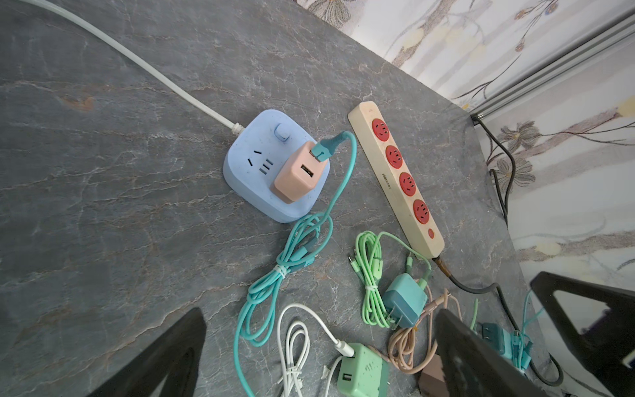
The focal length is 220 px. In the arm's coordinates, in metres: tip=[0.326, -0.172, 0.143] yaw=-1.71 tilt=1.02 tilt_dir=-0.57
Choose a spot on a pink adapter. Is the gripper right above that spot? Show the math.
Pink adapter: at (298, 175)
Spot straight below the gripper: (243, 312)
Gap right in the image ≈ 0.011 m
Gap up in the image ≈ 0.093 m
Image right, in the arm's axes = (cos(yaw), sin(yaw)) = (cos(-1.71), sin(-1.71)) = (-0.139, -0.990)
Image up, in the arm's axes = (-sin(yaw), cos(yaw)) = (0.990, -0.139)
Move = gap right · image right + gap up · image up = 0.011 · (-0.139, -0.990) + 0.093 · (0.990, -0.139) = (0.091, -0.024) m
Goal = tip + move = (0.326, -0.172) + (0.091, -0.024) = (0.417, -0.196) m
Distance to move = √(0.091² + (-0.024)²) = 0.094 m
Lined up (within 0.02 m)? 0.094 ≥ 0.02, so no
